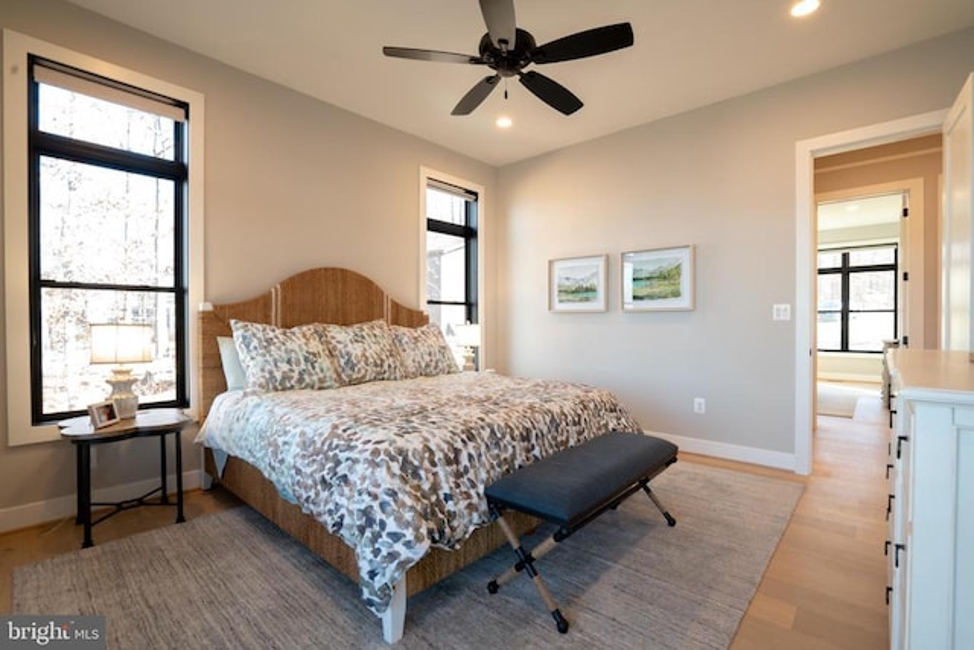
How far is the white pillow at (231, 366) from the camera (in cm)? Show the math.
Edge pixels: (225, 336), (237, 390)
Actual size ≈ 36.1 cm
Size in pixels = √((237 - 225)² + (390 - 336)²) = 55 px
Focal length ≈ 440 px
Depth = focal length · actual size / size in pixels = 440 · 36.1 / 55 = 288.8 cm
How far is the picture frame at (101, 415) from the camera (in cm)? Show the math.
Edge pixels: (89, 418), (116, 411)
Actual size ≈ 14.5 cm
Size in pixels = √((116 - 89)² + (418 - 411)²) = 28 px
Depth = focal length · actual size / size in pixels = 440 · 14.5 / 28 = 227.9 cm
